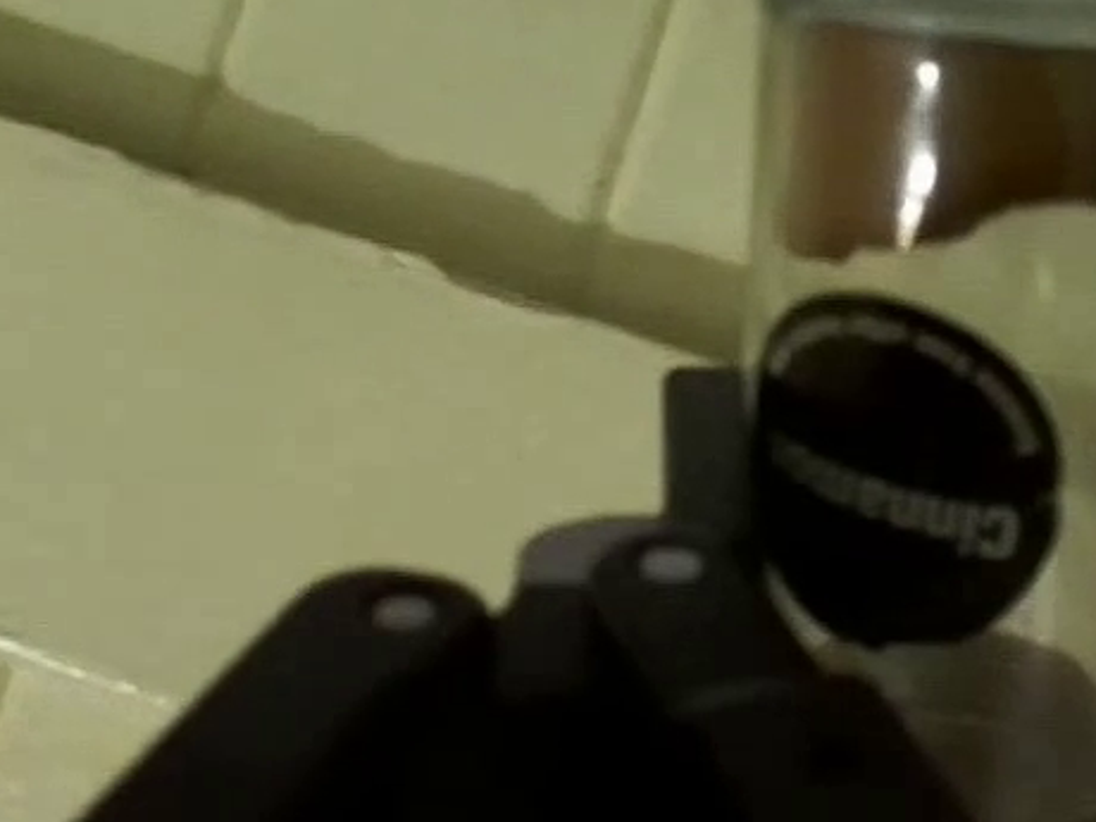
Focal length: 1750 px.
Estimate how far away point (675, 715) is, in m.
0.10
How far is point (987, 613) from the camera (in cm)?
14.4
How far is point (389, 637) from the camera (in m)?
0.11
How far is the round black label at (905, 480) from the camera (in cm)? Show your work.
Real size ≈ 2.9 cm
Endpoints: (905, 306), (905, 642)
Size in the image = 642 - 306 = 336 px
Distance = focal length * real size / size in the image = 1750 * 2.9 / 336 = 15.1 cm
